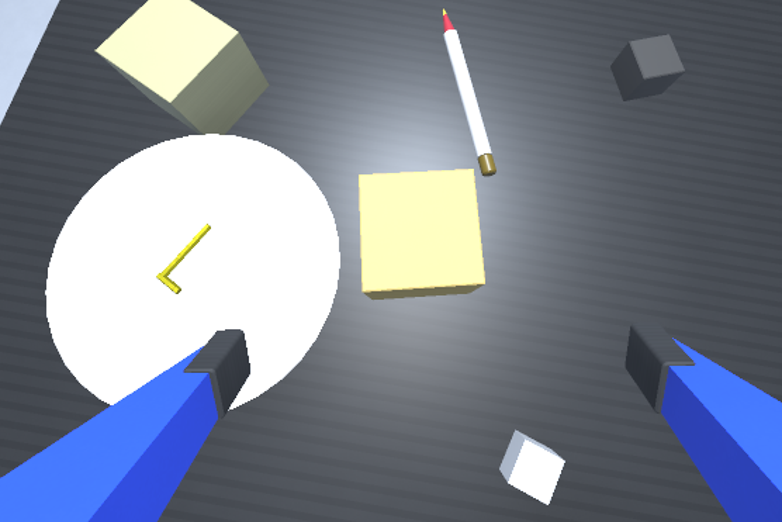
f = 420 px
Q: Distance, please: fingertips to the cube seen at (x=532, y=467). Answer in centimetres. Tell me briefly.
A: The cube seen at (x=532, y=467) is 13.1 cm away.
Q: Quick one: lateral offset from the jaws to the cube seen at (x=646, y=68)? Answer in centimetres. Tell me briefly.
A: 13.1 cm right, approximately.
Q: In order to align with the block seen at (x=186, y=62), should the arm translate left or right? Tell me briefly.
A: Left for the block seen at (x=186, y=62).
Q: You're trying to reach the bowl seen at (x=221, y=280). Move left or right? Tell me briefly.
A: Confirmed: left.
